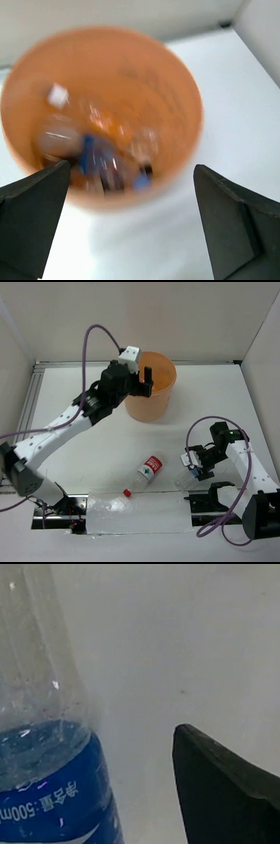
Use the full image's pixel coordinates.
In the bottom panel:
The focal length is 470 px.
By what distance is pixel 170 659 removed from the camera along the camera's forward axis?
22.5cm

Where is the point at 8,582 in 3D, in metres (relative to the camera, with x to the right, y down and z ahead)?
(-0.057, -0.053, 0.196)

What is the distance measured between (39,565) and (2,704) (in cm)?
6.5

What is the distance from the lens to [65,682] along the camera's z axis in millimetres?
214

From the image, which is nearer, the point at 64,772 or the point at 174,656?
the point at 64,772

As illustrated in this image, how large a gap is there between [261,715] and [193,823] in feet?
0.415

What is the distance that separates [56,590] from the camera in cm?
20.2

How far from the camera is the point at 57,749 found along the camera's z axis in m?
0.174

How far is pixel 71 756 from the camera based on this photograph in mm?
171

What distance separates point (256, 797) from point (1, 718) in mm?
147

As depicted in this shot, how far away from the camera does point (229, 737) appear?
9.57 inches

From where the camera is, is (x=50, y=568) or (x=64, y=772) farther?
(x=50, y=568)

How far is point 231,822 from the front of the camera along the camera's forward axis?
100 mm

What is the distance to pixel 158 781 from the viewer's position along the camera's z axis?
0.787ft

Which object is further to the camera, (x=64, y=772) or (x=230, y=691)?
(x=230, y=691)

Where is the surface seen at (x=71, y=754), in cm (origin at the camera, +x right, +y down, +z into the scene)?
(-2.5, 1.9, 17.2)

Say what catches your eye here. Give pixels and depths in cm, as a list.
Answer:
- blue-label bottle (8, 749): 17.7 cm

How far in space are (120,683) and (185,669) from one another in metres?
0.032
